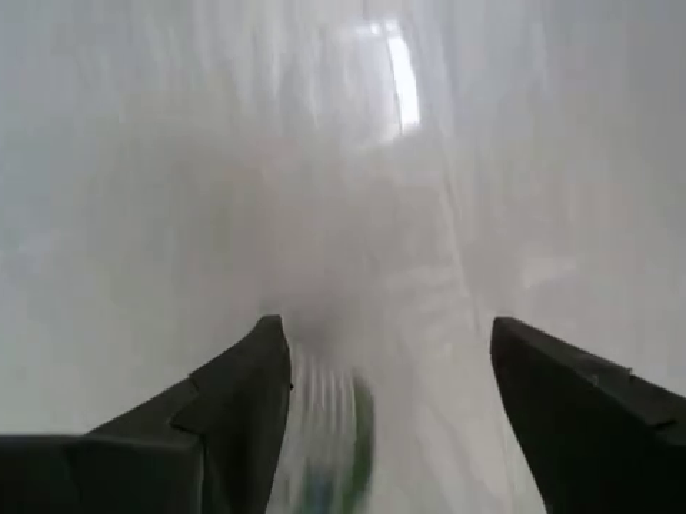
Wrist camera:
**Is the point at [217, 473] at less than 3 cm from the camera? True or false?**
False.

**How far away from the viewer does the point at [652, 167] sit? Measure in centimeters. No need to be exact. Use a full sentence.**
As far as I can tell, the point at [652, 167] is 18 cm from the camera.

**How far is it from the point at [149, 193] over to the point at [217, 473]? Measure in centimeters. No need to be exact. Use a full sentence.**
The segment joining the point at [149, 193] and the point at [217, 473] has a length of 12 cm.

